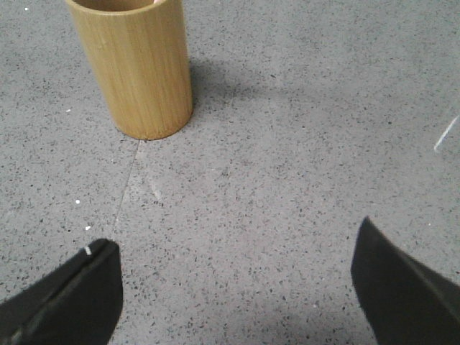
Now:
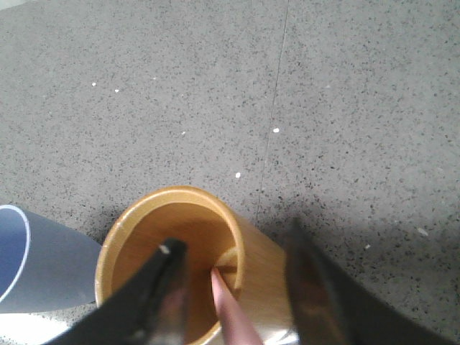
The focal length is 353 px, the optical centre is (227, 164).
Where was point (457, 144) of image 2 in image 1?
[295, 37]
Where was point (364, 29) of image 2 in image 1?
out of view
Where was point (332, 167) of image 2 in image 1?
[218, 44]
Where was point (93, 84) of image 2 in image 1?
out of view
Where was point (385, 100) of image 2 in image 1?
[255, 14]
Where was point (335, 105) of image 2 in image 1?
[222, 13]
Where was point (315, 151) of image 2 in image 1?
[207, 35]
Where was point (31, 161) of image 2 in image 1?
out of view
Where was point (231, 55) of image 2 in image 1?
out of view
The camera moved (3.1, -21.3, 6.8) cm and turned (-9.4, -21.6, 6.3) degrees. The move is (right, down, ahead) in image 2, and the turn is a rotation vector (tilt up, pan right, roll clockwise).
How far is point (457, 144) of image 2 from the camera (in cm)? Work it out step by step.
Same point in image 1: (295, 37)
Lens distortion: small
Corrected for the turn = (295, 37) rotated by (9.4, 21.6, -6.3) degrees = (443, -79)
Shift in y = -79 - 144 = -223 px
Pixels from centre = -79 - 164 = -243 px
Depth = (focal length * move down - pixels from centre * move ahead) / shift = (353 * (-21.3) - (-243) * 6.8) / (-223) = (-7518.9 - (-1652.4)) / (-223) = -5866.5 / (-223) = 26.3 cm
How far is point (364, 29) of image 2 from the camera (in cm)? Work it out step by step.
Same point in image 1: out of view, so can't triangulate
Estimated depth ~ 34.1 cm
